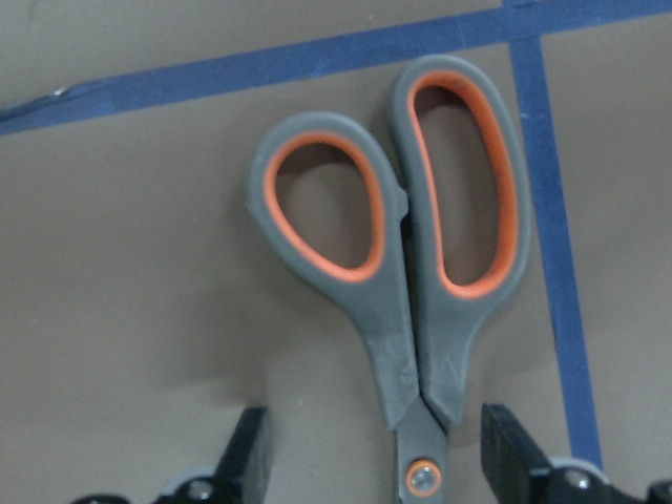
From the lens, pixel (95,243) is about 5 in away.
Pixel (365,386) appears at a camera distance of 6 in.
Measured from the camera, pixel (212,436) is 6 in away.
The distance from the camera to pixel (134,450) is 6 in.
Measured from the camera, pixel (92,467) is 6 in away.
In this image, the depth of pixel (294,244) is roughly 5 in.
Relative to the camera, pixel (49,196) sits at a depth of 5 in.
